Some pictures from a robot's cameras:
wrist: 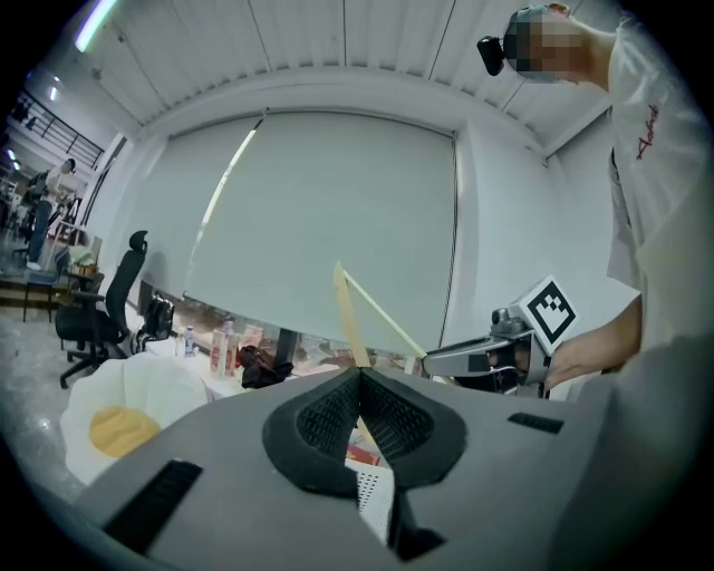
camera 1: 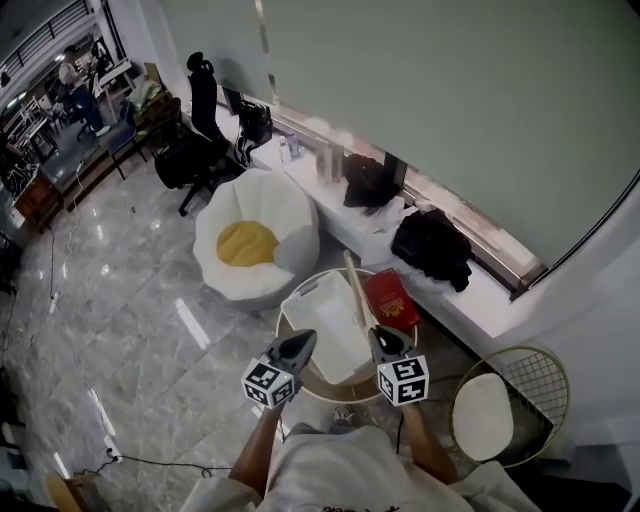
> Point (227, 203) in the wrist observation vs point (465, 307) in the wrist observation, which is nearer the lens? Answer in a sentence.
Point (465, 307) in the wrist observation sits closer.
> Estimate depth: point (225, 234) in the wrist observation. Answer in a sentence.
I'd say 95.0 centimetres.
